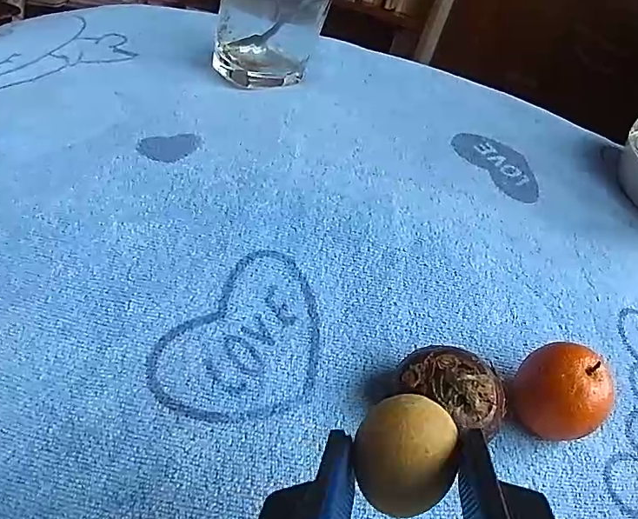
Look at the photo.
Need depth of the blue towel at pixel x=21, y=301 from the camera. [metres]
about 0.176 metres
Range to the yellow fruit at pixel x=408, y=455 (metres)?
about 0.106 metres
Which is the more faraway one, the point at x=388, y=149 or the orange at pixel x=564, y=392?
the point at x=388, y=149
